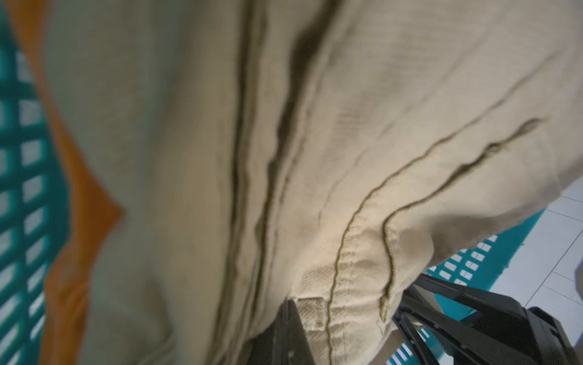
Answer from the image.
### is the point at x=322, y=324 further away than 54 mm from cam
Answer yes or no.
yes

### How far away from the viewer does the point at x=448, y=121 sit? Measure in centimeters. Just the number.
6.6

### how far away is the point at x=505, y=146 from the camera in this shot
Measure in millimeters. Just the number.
84

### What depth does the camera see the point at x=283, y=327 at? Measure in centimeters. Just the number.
7.1

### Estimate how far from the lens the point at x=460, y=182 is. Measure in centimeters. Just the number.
9.1

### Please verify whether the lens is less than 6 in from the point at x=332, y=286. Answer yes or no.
yes

